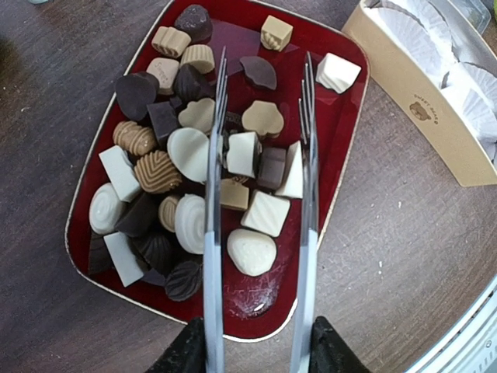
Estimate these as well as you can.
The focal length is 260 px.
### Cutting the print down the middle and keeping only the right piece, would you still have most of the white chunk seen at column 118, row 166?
no

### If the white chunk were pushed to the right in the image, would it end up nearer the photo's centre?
yes

